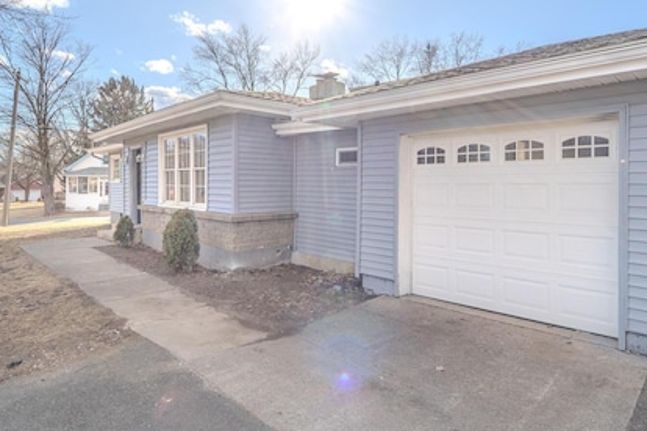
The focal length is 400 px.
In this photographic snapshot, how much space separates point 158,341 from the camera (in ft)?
15.0

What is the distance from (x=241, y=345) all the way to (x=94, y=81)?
36.1 m

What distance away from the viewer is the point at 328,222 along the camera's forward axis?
25.0 feet

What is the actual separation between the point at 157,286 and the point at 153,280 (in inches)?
20.3

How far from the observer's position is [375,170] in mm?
6151

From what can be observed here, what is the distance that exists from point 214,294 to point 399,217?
311 centimetres

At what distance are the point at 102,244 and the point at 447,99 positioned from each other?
1110 cm

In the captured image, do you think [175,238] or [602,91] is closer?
[602,91]

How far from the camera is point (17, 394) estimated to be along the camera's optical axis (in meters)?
3.49

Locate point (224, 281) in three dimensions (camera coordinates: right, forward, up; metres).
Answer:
(-1.72, 7.19, -1.12)

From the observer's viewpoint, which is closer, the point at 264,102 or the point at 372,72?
the point at 264,102

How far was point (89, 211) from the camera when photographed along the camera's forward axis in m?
27.8

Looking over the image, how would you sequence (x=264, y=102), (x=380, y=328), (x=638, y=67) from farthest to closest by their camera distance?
1. (x=264, y=102)
2. (x=380, y=328)
3. (x=638, y=67)

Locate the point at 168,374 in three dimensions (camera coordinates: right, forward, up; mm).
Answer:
(-1383, 3774, -1396)

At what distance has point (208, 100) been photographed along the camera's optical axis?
7.03 m

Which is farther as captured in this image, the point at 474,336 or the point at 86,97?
the point at 86,97

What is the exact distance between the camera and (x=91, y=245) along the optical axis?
11795mm

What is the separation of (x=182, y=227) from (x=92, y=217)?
58.4 feet

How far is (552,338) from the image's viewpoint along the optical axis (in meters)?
4.40

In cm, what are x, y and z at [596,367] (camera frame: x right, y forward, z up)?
(246, 371, -136)

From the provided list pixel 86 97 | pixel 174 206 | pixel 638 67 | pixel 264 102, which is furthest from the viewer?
pixel 86 97

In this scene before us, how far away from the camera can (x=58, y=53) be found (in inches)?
943

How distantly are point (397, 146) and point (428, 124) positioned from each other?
0.57 m
